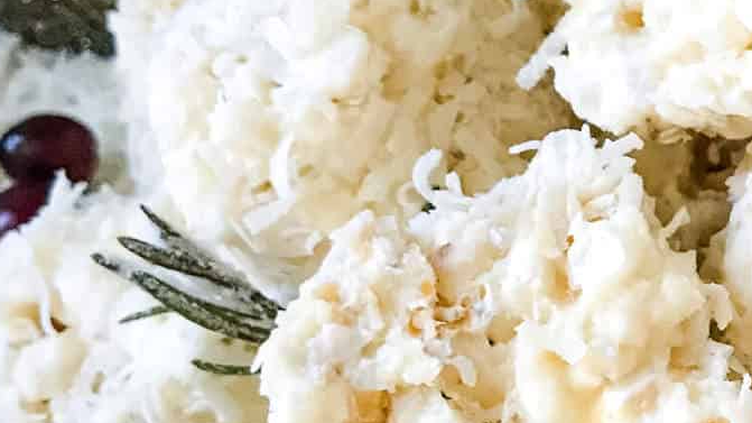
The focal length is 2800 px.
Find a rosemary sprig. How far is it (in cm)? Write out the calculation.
Pixel: (187, 301)
Edges: (121, 237), (263, 340)
Size in the image = √((263 − 121)² + (340 − 237)²) = 175 px
Physical size ≈ 1.9 cm
Depth = focal length × physical size / size in the image = 2800 × 1.9 / 175 = 30.4 cm
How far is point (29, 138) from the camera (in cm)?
36.4
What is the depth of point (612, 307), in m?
0.263
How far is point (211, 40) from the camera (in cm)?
29.4
